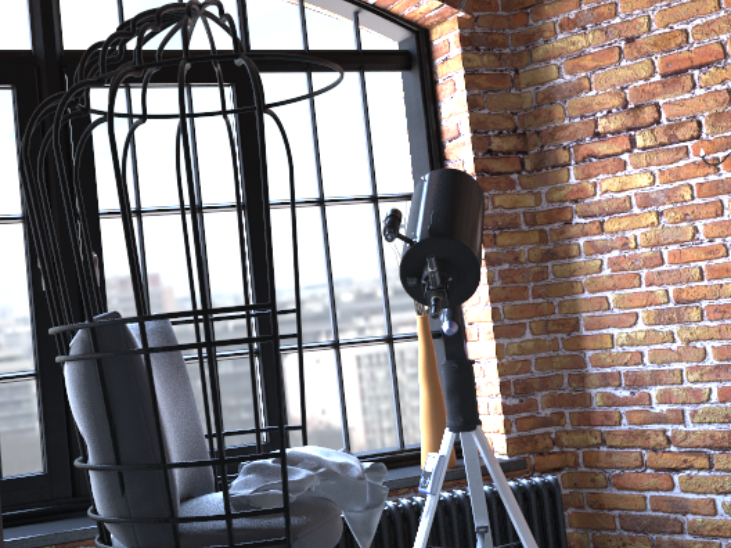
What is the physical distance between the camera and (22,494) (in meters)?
3.87

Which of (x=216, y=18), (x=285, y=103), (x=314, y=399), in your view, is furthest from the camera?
(x=314, y=399)

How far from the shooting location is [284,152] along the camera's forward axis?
42.2 metres

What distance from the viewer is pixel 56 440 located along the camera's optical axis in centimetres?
393

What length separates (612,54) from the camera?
4.26 meters

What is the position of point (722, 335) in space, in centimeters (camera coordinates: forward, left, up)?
(403, -114, -20)

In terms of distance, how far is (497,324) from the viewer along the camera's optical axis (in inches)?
174

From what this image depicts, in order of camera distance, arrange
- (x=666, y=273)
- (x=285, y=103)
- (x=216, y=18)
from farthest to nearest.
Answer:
(x=666, y=273) > (x=285, y=103) > (x=216, y=18)

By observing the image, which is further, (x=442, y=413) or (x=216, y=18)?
(x=442, y=413)

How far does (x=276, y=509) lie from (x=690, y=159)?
2.37 m

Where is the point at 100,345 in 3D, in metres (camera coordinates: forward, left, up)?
(2.27, 0.49, -0.13)

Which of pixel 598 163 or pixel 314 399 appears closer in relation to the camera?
pixel 598 163

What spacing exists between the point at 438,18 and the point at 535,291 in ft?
3.48

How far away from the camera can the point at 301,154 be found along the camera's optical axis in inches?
1664

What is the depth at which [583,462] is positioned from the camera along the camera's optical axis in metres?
4.44

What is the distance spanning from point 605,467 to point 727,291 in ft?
2.58

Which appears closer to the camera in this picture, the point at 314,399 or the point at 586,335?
the point at 586,335

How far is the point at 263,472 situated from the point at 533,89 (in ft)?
7.95

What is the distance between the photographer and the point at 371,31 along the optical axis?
4.81 m

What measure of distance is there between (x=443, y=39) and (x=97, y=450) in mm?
2684

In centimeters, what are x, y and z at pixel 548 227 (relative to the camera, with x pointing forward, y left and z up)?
(450, -66, 17)

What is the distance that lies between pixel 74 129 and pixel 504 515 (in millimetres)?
1912

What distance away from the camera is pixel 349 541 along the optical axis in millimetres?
3864
